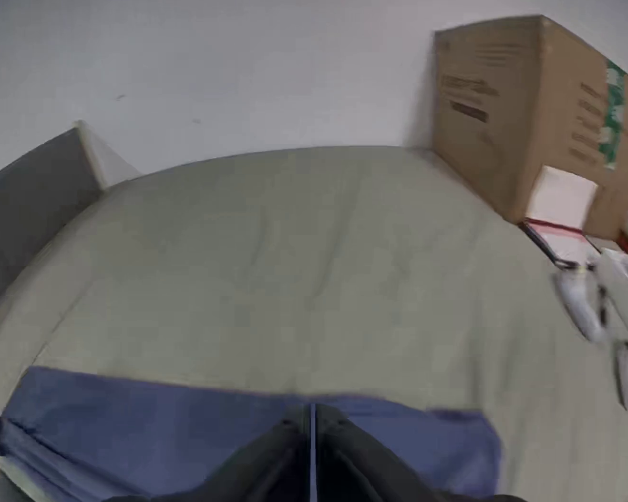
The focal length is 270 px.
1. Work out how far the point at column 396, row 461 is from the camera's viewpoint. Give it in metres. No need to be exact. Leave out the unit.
0.06
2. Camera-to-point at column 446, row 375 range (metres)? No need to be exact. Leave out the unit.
0.27
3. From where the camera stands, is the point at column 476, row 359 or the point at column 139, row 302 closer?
point at column 476, row 359
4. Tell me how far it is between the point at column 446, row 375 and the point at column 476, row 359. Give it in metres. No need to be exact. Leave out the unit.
0.05
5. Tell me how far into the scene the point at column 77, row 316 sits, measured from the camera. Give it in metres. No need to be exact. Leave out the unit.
0.40
